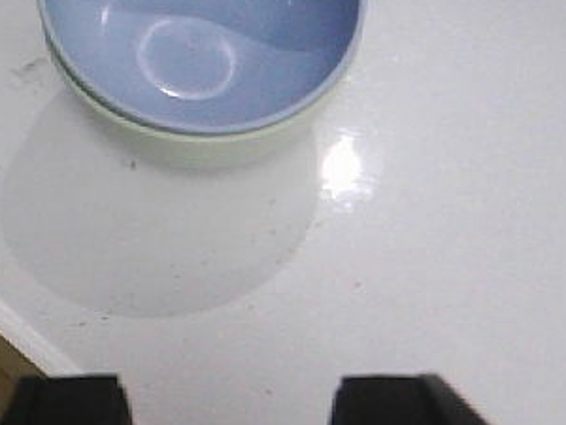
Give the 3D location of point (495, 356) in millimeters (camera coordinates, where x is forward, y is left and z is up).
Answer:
(388, -86, -58)

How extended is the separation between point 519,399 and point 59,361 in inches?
7.23

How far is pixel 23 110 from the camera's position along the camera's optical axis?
425 millimetres

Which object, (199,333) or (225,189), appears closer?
(199,333)

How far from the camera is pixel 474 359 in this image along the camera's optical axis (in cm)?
38.6

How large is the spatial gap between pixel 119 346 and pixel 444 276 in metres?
0.140

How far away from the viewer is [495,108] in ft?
1.480

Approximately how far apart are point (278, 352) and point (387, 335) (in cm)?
4.6

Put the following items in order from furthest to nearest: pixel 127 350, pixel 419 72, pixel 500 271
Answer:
pixel 419 72 > pixel 500 271 > pixel 127 350

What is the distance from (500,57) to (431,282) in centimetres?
13.2

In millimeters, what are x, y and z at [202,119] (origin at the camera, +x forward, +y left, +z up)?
(411, 36, 41)

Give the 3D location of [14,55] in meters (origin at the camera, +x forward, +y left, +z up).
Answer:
(0.439, 0.130, 0.076)

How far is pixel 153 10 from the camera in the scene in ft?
1.395

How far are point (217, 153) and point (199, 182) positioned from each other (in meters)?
0.046

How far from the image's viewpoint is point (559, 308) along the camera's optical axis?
401 millimetres

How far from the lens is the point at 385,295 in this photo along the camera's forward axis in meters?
0.396

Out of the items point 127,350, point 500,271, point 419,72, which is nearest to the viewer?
point 127,350

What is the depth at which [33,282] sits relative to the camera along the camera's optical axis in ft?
1.256

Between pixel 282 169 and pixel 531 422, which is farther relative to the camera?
pixel 282 169

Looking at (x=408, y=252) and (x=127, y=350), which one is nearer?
(x=127, y=350)

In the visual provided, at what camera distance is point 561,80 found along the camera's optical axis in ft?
1.520

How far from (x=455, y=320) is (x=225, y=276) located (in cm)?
9.7

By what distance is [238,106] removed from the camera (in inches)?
16.35
